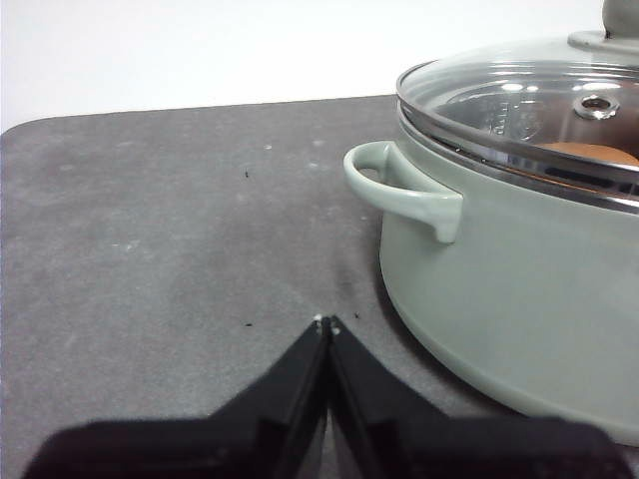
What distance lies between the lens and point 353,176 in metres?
0.22

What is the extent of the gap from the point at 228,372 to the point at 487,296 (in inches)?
6.05

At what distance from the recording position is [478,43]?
745 millimetres

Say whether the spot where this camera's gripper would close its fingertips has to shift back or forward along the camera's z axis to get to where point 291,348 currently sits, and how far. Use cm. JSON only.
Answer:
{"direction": "back", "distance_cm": 2.5}

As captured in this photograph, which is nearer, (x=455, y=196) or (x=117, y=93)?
(x=455, y=196)

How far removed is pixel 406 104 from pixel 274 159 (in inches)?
13.06

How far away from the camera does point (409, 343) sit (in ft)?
0.93

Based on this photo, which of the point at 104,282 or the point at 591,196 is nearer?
the point at 591,196

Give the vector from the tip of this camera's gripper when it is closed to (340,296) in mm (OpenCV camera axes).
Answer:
(10, 14, 190)

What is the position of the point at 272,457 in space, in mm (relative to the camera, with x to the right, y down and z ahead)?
(-8, 30, 62)

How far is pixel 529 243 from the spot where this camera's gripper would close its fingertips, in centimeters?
9.8

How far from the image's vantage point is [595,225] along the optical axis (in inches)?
6.39

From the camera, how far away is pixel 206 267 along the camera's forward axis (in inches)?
14.07

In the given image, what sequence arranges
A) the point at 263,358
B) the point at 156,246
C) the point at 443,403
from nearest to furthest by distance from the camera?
the point at 443,403 → the point at 263,358 → the point at 156,246

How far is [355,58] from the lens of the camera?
0.73 meters

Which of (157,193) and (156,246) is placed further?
(157,193)

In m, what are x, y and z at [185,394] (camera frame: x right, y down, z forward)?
(-0.080, 0.087, 0.256)

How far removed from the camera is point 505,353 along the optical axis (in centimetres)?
21.1

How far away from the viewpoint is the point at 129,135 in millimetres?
621

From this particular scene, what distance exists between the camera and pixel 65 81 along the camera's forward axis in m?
0.68

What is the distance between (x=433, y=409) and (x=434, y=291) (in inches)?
6.22

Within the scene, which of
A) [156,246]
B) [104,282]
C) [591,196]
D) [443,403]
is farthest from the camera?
[156,246]

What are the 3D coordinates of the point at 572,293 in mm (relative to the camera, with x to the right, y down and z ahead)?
(96, 21, 179)

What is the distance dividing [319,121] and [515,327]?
1.669 feet

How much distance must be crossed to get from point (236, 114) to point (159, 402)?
1.710 ft

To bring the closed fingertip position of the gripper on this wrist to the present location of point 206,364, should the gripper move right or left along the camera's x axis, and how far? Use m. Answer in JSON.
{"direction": "left", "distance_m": 0.072}

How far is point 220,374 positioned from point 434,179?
16.6cm
